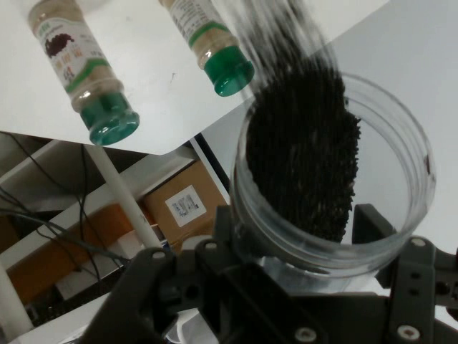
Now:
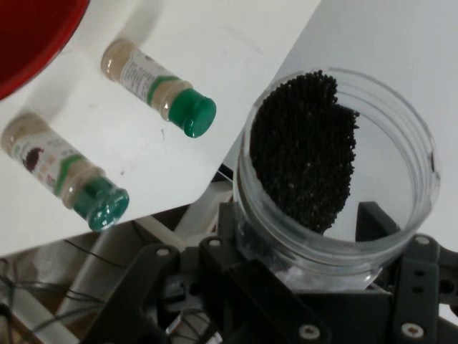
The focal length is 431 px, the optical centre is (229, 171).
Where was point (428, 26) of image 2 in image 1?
[440, 89]
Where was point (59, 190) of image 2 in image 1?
[73, 88]
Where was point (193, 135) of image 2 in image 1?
[220, 93]
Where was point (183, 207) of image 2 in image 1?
[143, 155]
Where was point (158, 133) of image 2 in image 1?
[169, 75]
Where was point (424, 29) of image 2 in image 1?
[435, 89]
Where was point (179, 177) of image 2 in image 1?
[164, 125]
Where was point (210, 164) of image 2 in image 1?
[195, 125]
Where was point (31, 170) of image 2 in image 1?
[51, 55]
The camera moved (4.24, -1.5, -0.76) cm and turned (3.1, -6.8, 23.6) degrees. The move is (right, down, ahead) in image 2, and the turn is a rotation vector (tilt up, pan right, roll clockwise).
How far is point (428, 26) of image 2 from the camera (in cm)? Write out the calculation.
Match in image 1: (440, 89)
Lens distortion: small
Corrected for the turn = (440, 89) rotated by (-3.1, 6.8, -23.6) degrees = (453, 16)
Disparity in x = 453 - 428 = 25 px
Pixels from centre = 453 - 229 = 224 px
Depth = (focal length × move right - pixels from centre × move ahead) / disparity = (431 × 4.24 - 224 × (-0.76)) / 25 = (1827.44 - (-170.24)) / 25 = 1997.68 / 25 = 79.9 cm
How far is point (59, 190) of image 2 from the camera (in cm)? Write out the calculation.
Match in image 1: (73, 88)
Lens distortion: small
Corrected for the turn = (73, 88) rotated by (-3.1, 6.8, -23.6) degrees = (114, 170)
Disparity in x = 114 - 59 = 55 px
Pixels from centre = 114 - 229 = -115 px
Depth = (focal length × move right - pixels from centre × move ahead) / disparity = (431 × 4.24 - (-115) × (-0.76)) / 55 = (1827.44 - 87.4) / 55 = 1740.04 / 55 = 31.6 cm
